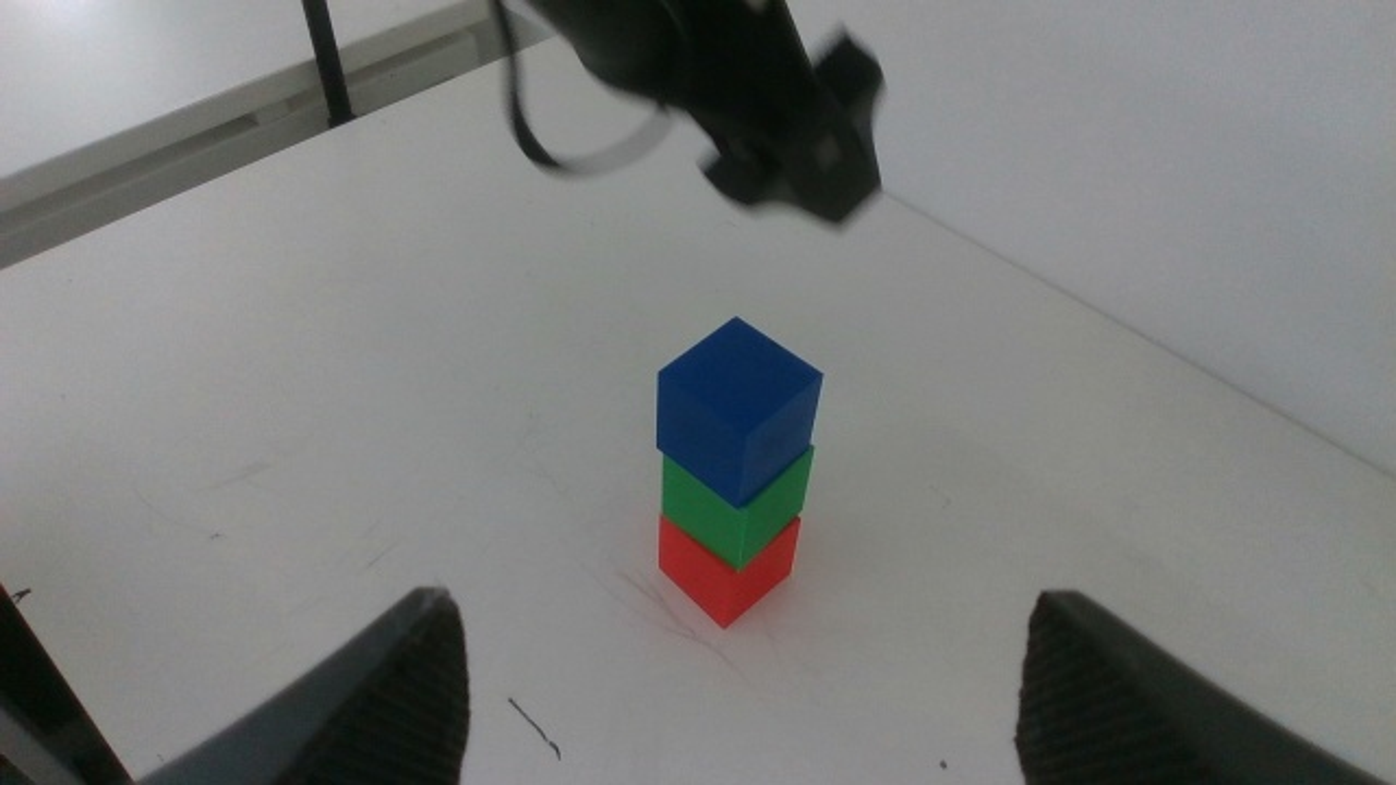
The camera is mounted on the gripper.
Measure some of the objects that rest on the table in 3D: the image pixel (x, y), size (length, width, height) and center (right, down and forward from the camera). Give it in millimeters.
1. red cube: [723, 592], [67, 36, 47], [14, 94, 496] mm

